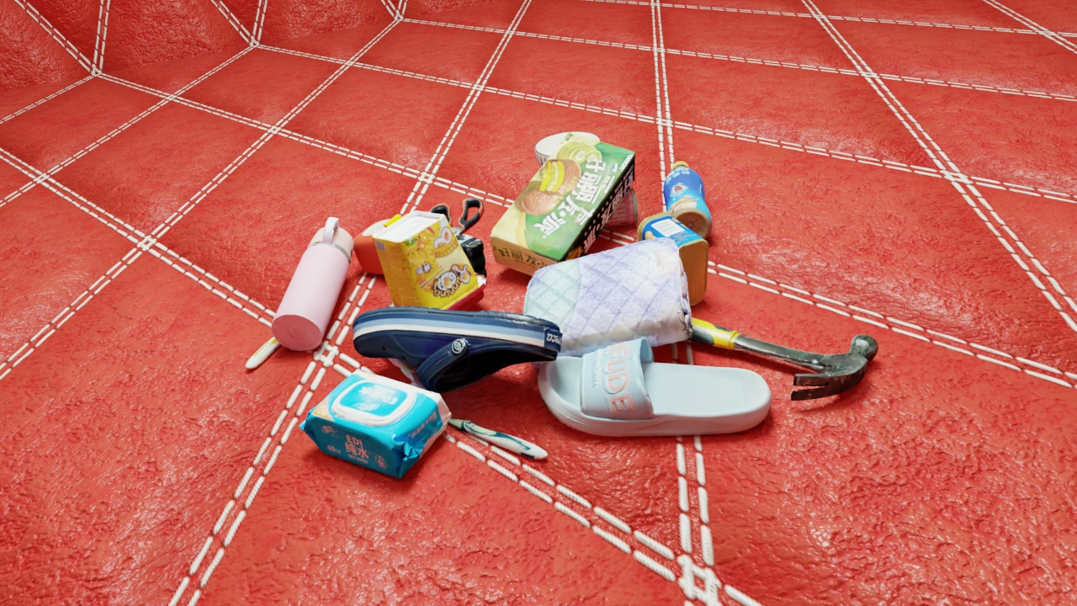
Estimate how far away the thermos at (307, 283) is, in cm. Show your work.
Opposite edges: (338, 218), (284, 347)
Real size across the line of sight ≈ 18.8 cm
Size in the image = sqrt((338 - 284)^2 + (347 - 218)^2) = 140 px
Focal length ≈ 770 px
Depth = focal length * real size / size in the image = 770 * 18.8 / 140 = 103.4 cm
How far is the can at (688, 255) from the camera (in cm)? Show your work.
Opposite edges: (641, 221), (703, 297)
Real size across the line of sight ≈ 12.7 cm
Size in the image = sqrt((703 - 641)^2 + (297 - 221)^2) = 98 px
Depth = focal length * real size / size in the image = 770 * 12.7 / 98 = 99.8 cm
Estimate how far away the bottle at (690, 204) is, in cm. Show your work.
Opposite edges: (683, 161), (701, 237)
Real size across the line of sight ≈ 12.1 cm
Size in the image = sqrt((701 - 683)^2 + (237 - 161)^2) = 78 px
Depth = focal length * real size / size in the image = 770 * 12.1 / 78 = 119.4 cm
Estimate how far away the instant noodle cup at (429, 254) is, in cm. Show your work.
Opposite edges: (385, 279), (486, 279)
Real size across the line of sight ≈ 13.1 cm
Size in the image = 486 - 385 = 101 px
Depth = focal length * real size / size in the image = 770 * 13.1 / 101 = 99.9 cm
